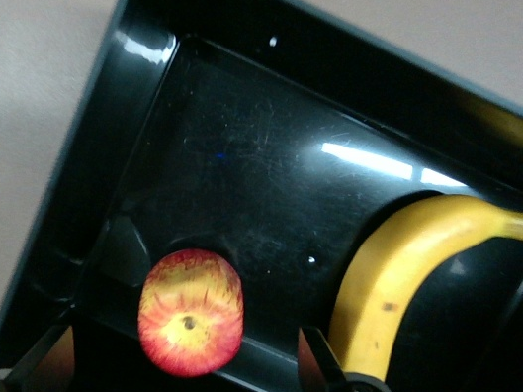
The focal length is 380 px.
Prompt: How far is the apple at (191, 312) away from the banana at (384, 289), in inches? Digits only.
Response: 4.8

Prompt: Width across the apple at (191, 312), please. Measure in inches. Digits only.
Response: 2.5

Prompt: Find the distance between the banana at (384, 289) and the camera. Measure in inches. Digits only.
Response: 9.4

